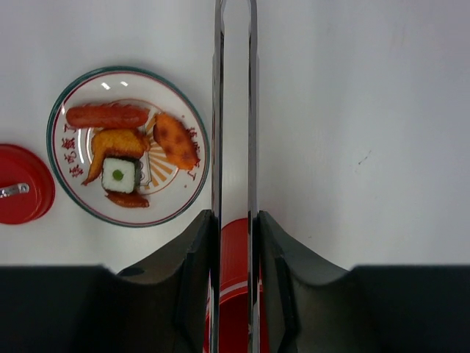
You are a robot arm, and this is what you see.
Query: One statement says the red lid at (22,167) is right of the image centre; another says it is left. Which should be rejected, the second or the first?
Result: The first
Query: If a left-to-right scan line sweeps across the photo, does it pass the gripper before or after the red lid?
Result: After
